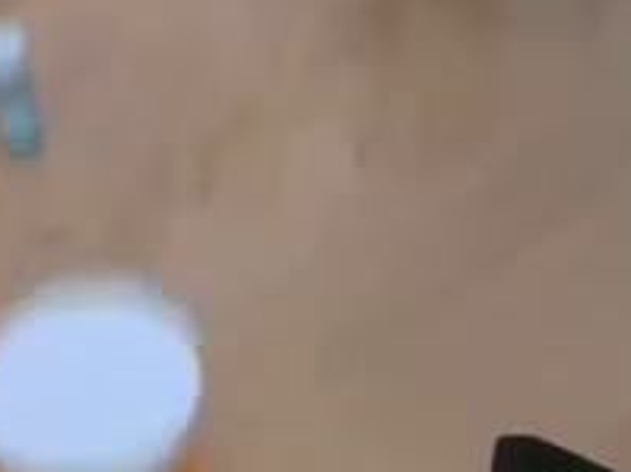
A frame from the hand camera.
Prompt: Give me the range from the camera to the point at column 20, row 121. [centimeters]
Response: Approx. 49.8 centimeters.

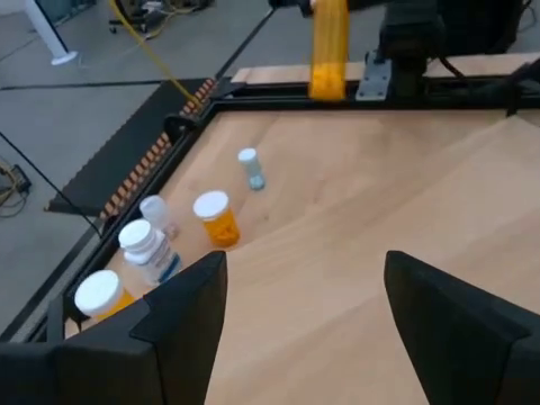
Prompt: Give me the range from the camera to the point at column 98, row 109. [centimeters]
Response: Approx. 301.6 centimeters.

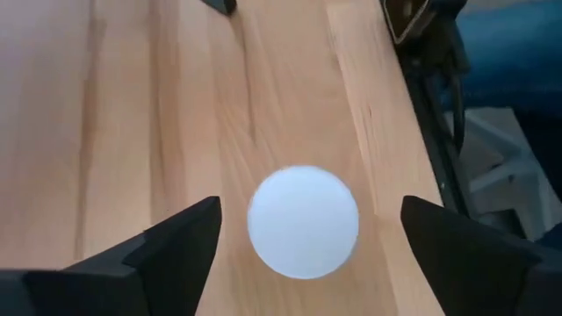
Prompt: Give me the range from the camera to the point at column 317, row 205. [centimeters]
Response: Approx. 11.3 centimeters.

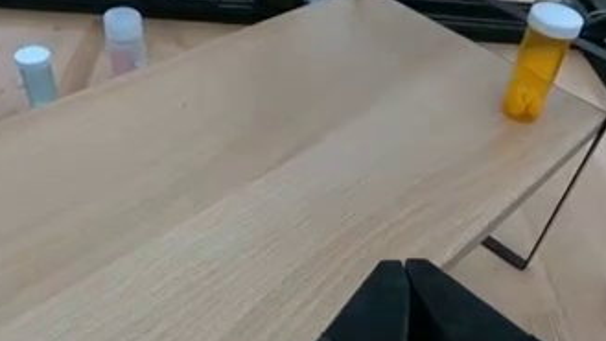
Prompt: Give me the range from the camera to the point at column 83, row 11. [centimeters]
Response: Approx. 65.3 centimeters.

